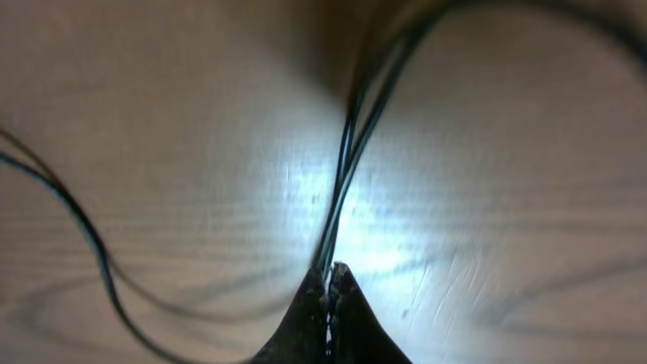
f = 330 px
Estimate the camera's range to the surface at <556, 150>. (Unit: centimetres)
14.0
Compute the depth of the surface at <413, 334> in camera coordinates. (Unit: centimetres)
19.0
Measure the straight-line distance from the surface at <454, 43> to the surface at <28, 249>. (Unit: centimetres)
26.8
